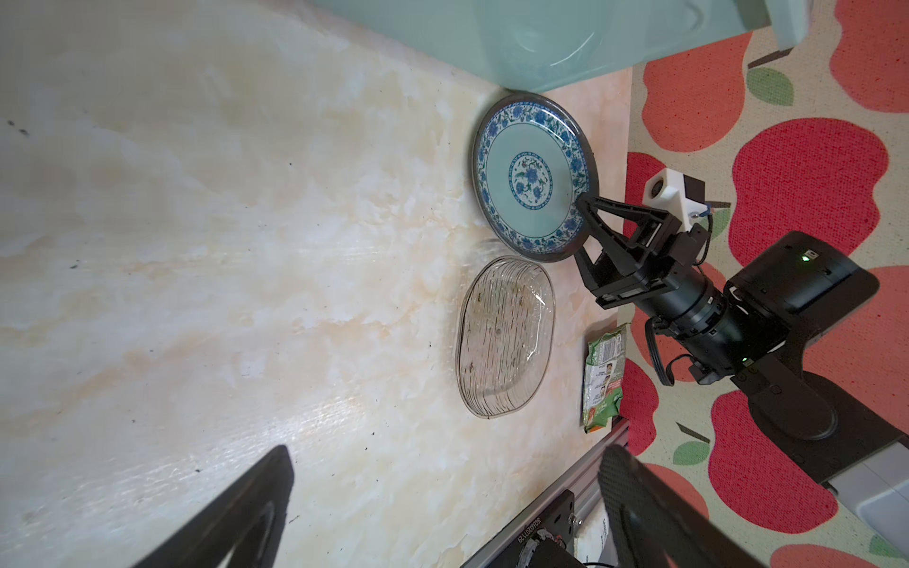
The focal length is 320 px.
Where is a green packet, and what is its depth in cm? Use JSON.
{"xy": [605, 373], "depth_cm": 46.7}
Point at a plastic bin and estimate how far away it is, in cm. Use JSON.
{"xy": [540, 39], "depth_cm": 21.1}
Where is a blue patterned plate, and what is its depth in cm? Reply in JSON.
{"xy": [533, 177], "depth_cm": 33.5}
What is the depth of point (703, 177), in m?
0.477
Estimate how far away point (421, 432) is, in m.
0.270
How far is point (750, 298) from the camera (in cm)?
27.7
